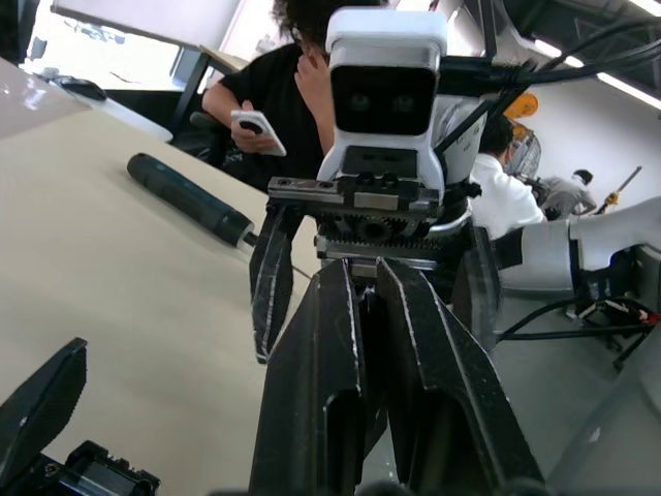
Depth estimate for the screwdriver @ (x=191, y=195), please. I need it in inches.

18.9 in

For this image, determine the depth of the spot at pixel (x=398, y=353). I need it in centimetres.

6.7 cm

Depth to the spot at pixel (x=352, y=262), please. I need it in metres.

0.185 m

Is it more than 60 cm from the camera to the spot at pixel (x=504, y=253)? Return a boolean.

false

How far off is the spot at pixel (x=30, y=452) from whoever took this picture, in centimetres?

10.7 cm

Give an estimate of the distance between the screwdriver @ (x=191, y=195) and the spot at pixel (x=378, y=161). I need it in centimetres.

35.4 cm

